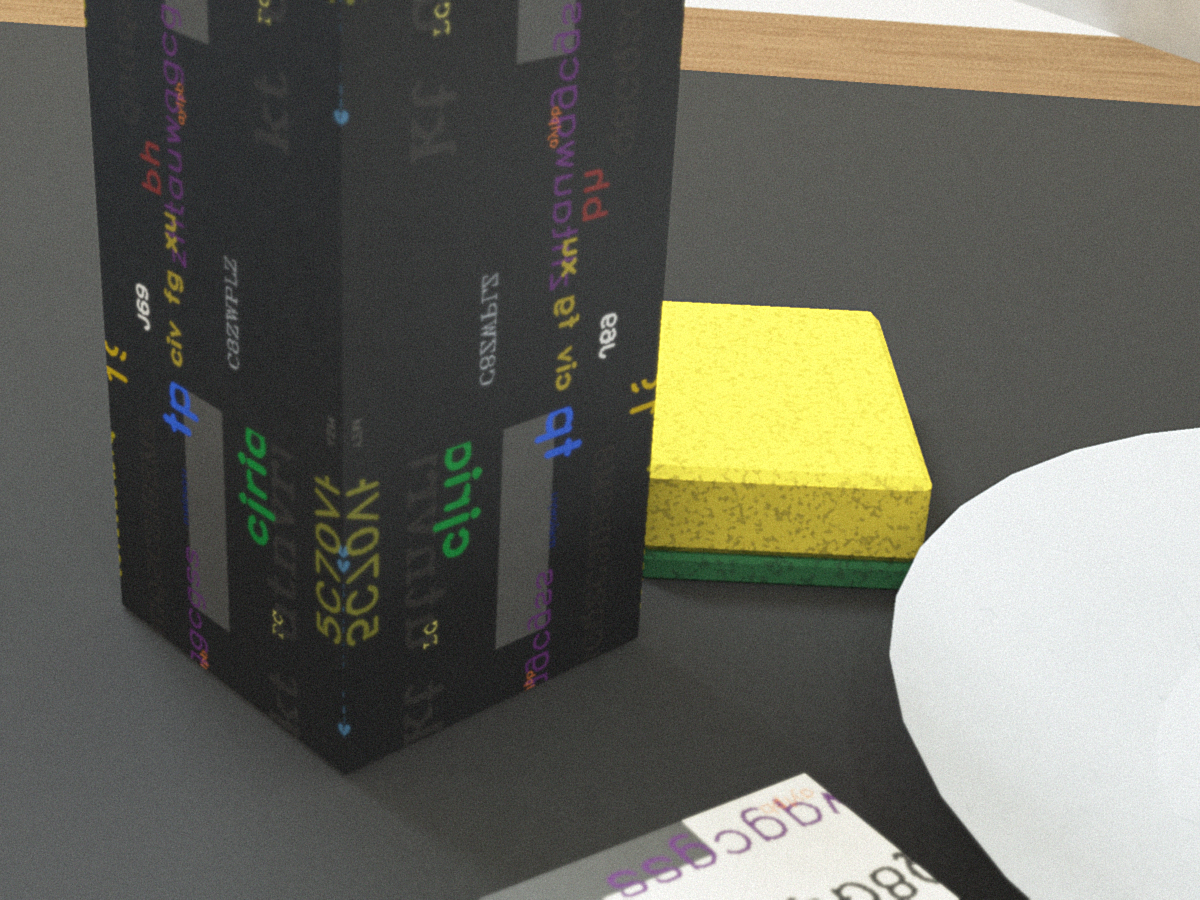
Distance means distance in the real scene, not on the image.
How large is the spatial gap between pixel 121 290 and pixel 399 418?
0.062 metres

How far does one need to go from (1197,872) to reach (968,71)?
4.144 metres

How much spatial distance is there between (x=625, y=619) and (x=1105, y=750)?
0.087 meters

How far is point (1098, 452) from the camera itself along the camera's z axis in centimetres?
39.4

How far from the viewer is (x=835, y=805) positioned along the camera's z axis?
10.76 inches

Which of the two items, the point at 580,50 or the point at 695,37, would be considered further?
the point at 695,37

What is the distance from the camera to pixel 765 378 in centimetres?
41.1

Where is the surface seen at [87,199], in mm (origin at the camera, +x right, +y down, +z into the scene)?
(-145, -71, 556)

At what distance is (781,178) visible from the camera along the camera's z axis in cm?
60.5

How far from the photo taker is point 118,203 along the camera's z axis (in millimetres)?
323

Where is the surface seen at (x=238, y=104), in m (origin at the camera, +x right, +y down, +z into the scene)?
(-0.053, -0.051, 0.288)

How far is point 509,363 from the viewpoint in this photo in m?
0.312

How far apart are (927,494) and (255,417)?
5.29 inches

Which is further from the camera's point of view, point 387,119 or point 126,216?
point 126,216

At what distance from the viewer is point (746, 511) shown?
1.233 feet

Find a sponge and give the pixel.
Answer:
[781, 451]

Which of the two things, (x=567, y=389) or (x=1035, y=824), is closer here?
(x=1035, y=824)

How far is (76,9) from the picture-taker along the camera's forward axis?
170.94 inches
